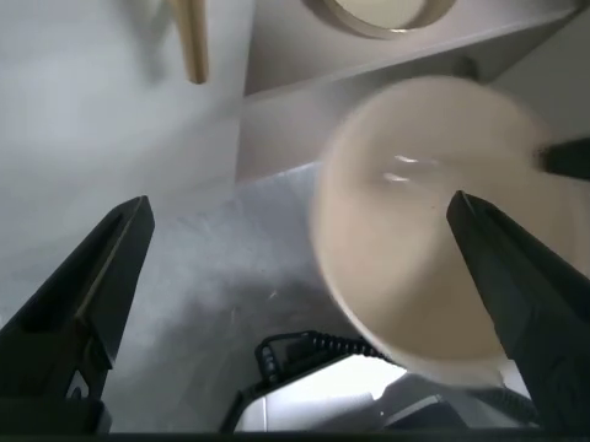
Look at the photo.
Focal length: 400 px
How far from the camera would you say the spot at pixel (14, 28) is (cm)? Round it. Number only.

17

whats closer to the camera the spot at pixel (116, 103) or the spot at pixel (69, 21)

spot at pixel (69, 21)

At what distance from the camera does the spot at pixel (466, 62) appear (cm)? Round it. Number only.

62

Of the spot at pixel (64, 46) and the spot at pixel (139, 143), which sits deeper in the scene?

spot at pixel (139, 143)

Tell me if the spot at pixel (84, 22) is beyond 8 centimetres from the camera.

yes

